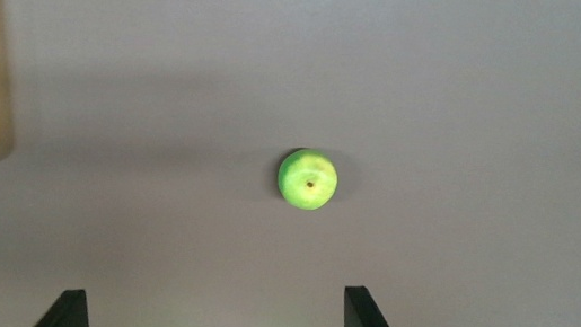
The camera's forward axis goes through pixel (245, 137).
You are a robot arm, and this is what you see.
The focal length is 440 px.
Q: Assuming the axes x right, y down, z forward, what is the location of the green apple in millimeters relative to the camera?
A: (80, 50, 576)
